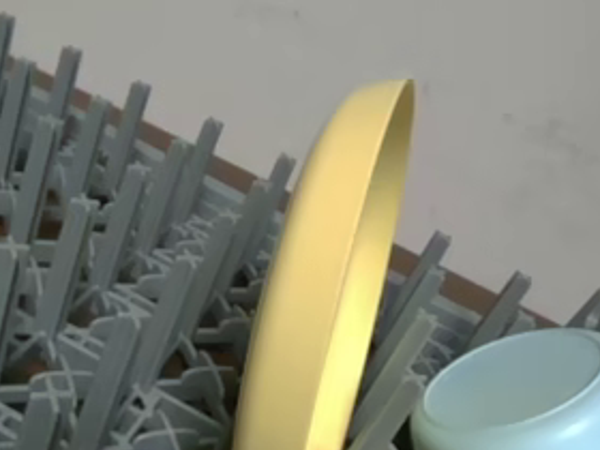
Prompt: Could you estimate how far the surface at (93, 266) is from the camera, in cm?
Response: 36.7 cm

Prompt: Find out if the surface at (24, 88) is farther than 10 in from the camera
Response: Yes

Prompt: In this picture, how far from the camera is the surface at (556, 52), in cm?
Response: 55.3 cm

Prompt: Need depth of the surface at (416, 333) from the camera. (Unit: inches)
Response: 13.1 in

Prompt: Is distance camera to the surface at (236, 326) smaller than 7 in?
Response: No

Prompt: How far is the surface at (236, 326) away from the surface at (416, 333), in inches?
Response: 4.3 in

